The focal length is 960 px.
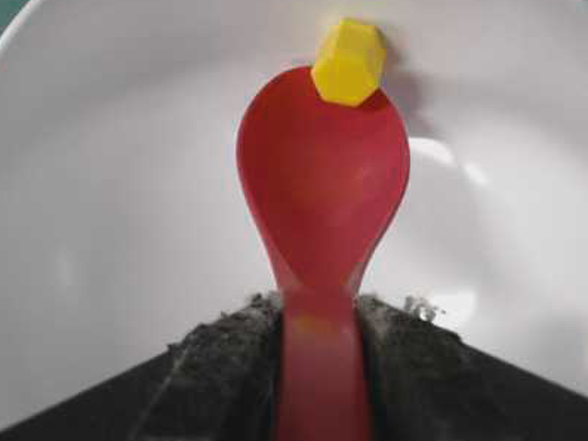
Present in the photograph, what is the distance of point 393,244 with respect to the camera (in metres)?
0.25

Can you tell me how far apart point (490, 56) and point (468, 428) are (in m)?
0.14

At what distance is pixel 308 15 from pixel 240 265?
6.6 centimetres

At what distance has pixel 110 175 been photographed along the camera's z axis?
23.4 centimetres

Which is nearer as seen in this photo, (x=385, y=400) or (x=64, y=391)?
(x=385, y=400)

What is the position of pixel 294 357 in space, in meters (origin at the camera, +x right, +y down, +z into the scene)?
(0.000, 0.019, 0.132)

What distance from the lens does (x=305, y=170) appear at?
184mm

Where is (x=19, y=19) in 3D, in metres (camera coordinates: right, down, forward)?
(-0.056, -0.041, 0.202)

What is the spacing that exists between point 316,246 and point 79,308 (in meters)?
0.09

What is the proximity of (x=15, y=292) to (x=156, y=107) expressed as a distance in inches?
2.20

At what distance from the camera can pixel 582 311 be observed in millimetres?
217

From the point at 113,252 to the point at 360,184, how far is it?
3.23 inches

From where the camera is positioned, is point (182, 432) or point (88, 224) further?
point (88, 224)

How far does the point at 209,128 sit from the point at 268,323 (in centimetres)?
11.6

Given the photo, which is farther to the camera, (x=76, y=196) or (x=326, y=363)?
(x=76, y=196)

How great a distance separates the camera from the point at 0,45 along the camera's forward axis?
202 mm

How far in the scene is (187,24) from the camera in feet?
0.74

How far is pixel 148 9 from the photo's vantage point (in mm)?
218

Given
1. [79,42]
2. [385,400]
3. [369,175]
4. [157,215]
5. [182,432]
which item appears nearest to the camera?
[182,432]

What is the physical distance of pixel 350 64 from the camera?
20.1 centimetres

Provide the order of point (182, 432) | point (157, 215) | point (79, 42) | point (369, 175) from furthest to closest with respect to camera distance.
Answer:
1. point (157, 215)
2. point (79, 42)
3. point (369, 175)
4. point (182, 432)

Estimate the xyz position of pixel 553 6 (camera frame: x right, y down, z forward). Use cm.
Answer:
(5.3, -4.3, 19.7)

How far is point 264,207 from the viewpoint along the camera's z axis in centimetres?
17.1
